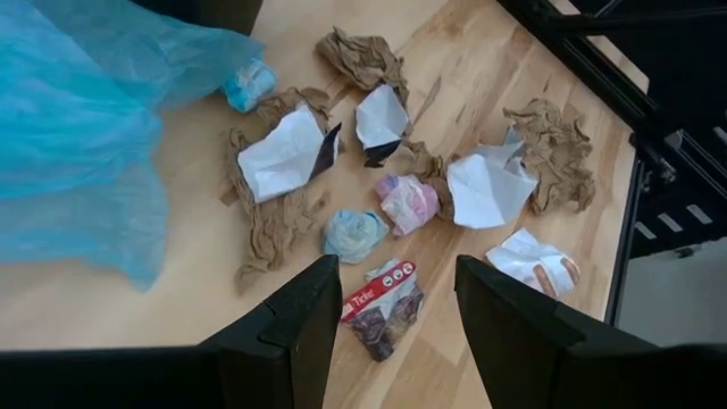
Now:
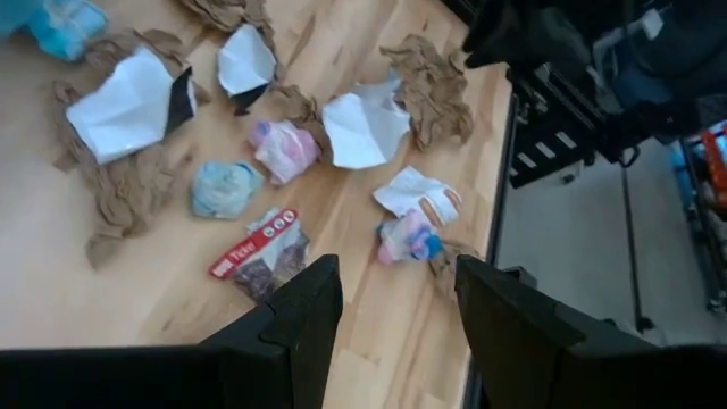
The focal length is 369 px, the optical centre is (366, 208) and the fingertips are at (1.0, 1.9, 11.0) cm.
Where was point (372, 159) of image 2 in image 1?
[491, 220]
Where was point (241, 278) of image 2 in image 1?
[359, 325]
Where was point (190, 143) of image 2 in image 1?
[324, 188]
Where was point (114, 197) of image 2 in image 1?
[262, 233]
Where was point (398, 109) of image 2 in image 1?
[524, 174]
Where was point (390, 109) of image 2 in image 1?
[515, 173]
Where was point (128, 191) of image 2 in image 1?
[273, 229]
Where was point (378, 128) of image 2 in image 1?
[501, 191]
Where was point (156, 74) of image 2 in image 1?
[310, 128]
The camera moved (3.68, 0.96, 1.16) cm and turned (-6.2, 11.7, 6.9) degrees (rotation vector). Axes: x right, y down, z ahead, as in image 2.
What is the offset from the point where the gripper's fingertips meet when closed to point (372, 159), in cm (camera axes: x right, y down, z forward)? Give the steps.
Same point in image 1: (491, 220)
Lens distortion: small
With the camera's turn undone = (491, 220) rotated by (6.2, -11.7, -6.9) degrees = (410, 170)
Shift in x = 410 - 372 = 38 px
Pixels from centre = 410 - 366 = 44 px
Depth = (focal length * move right - pixels from centre * move ahead) / shift = (369 * 3.68 - 44 * 1.16) / 38 = (1357.92 - 51.04) / 38 = 1306.88 / 38 = 34.4 cm
Right of the camera = (x - centre x) * depth / focal length = (372 - 366) * 34.4 / 369 = 0.6 cm
Down from the camera = (y - centre y) * depth / focal length = (159 - 208) * 34.4 / 369 = -4.6 cm
From the fingertips = (right, down, depth) - fingertips = (0.6, -4.6, 34.4) - (1.0, 1.9, 11.0) = (-0.4, -6.5, 23.4) cm
Would closing now pinch that exact spot? no
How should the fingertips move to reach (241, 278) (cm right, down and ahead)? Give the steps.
Same point in image 1: (359, 325)
Lens distortion: small
With the camera's turn undone = (359, 325) rotated by (6.2, -11.7, -6.9) degrees = (295, 289)
Shift in x = 295 - 241 = 54 px
Pixels from centre = 295 - 366 = -71 px
Depth = (focal length * move right - pixels from centre * move ahead) / shift = (369 * 3.68 - (-71) * 1.16) / 54 = (1357.92 - (-82.36)) / 54 = 1440.28 / 54 = 26.7 cm
Right of the camera = (x - centre x) * depth / focal length = (241 - 366) * 26.7 / 369 = -9.0 cm
Down from the camera = (y - centre y) * depth / focal length = (278 - 208) * 26.7 / 369 = 5.1 cm
From the fingertips = (right, down, depth) - fingertips = (-9.0, 5.1, 26.7) - (1.0, 1.9, 11.0) = (-10.0, 3.2, 15.7) cm
Would closing now pinch that exact spot? no
